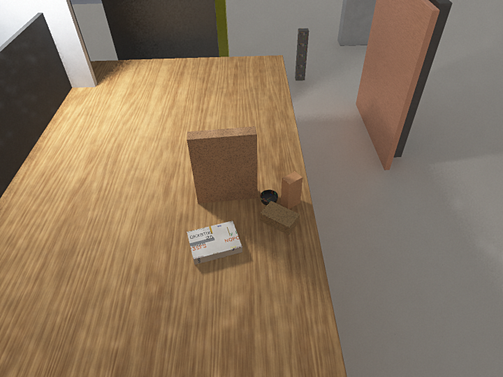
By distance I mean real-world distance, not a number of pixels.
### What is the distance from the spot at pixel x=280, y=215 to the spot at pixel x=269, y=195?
roughly 12.2 centimetres

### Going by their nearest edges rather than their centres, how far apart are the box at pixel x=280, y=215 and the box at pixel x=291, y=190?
roughly 2.4 centimetres

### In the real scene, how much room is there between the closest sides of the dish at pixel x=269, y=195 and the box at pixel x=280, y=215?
roughly 1.0 centimetres

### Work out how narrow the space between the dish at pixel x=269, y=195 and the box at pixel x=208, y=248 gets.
roughly 12.8 centimetres

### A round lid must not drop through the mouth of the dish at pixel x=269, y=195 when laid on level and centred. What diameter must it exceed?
roughly 5.6 centimetres

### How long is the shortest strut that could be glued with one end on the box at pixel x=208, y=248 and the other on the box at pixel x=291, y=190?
roughly 17.5 centimetres

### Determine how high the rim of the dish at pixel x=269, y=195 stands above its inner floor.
roughly 1.4 centimetres

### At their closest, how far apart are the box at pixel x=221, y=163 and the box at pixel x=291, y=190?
roughly 7.7 centimetres

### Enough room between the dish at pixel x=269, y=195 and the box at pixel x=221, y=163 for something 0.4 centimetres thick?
yep

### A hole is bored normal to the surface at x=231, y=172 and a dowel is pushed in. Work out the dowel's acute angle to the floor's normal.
roughly 90 deg

